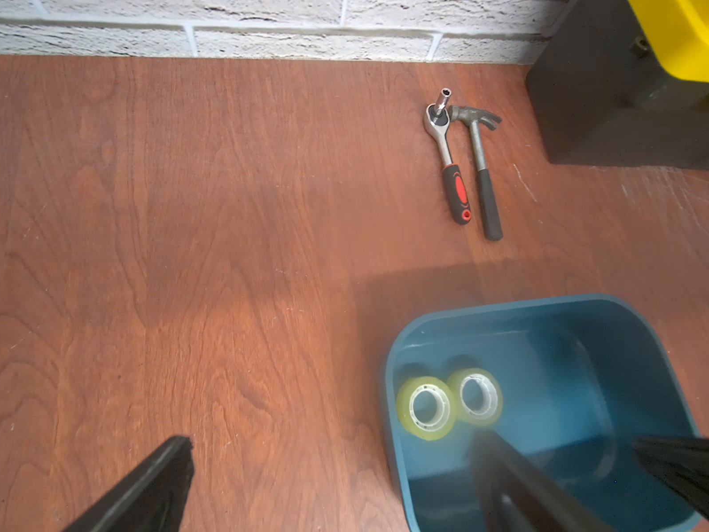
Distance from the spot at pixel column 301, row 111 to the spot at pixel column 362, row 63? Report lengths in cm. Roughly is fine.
11

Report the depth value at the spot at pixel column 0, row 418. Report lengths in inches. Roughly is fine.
8

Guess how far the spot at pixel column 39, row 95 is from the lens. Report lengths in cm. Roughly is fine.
30

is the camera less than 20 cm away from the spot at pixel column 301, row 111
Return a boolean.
False

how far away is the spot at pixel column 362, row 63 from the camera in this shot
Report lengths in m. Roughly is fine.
0.40

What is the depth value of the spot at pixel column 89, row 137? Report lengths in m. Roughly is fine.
0.30

